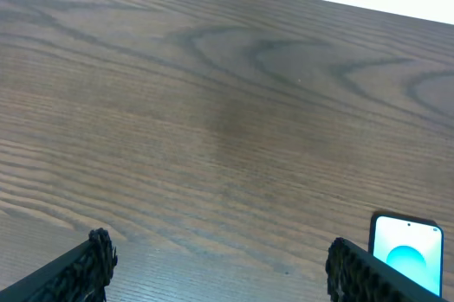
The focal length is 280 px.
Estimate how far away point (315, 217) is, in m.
0.312
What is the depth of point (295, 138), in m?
0.332
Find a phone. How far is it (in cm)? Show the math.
Location: (405, 239)
Opposite edges: (369, 250), (442, 257)
Span in pixels = √((442 − 369)² + (257 − 250)²) = 73 px
Actual span ≈ 7.7 cm
Distance from the camera = focal length × actual span ÷ span in pixels = 280 × 7.7 ÷ 73 = 29.5 cm
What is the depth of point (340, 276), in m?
0.089
